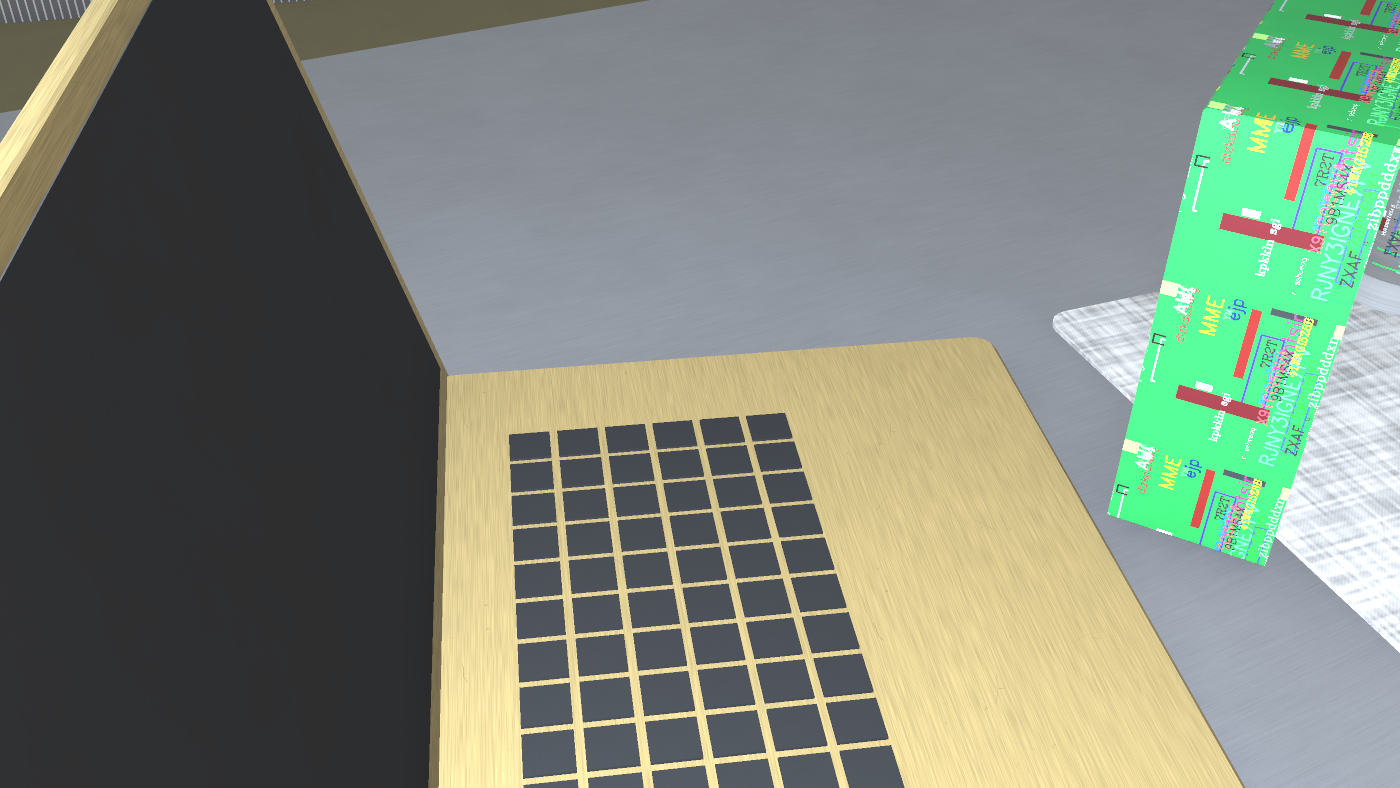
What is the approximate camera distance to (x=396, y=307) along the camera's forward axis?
517 mm

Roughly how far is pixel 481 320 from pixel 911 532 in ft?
0.785

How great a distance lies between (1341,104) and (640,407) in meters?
0.276

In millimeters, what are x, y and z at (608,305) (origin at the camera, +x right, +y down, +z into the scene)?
(-43, -42, 639)

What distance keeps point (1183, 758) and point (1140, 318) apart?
26.9 centimetres

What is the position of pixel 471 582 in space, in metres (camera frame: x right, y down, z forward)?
(-0.079, 0.065, 0.470)

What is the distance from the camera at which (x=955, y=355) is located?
585mm

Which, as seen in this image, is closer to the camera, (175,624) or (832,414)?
(175,624)

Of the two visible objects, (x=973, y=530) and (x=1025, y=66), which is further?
(x=1025, y=66)

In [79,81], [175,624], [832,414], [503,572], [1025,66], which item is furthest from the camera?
[1025,66]

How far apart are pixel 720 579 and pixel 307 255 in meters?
0.175

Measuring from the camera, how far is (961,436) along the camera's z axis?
53.9 centimetres

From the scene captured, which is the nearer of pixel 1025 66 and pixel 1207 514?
pixel 1207 514

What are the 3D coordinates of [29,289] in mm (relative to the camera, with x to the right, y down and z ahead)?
(-123, -19, 249)

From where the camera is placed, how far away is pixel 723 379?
570 millimetres

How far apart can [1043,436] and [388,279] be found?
0.263 meters

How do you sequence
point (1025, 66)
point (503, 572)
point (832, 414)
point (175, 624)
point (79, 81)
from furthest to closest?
point (1025, 66)
point (832, 414)
point (503, 572)
point (79, 81)
point (175, 624)

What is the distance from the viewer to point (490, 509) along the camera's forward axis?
501mm

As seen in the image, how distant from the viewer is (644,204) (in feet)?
2.368

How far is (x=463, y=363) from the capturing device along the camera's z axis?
1.967 feet

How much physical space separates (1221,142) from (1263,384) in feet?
0.285

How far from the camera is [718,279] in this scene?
0.659m

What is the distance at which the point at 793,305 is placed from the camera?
0.640 m
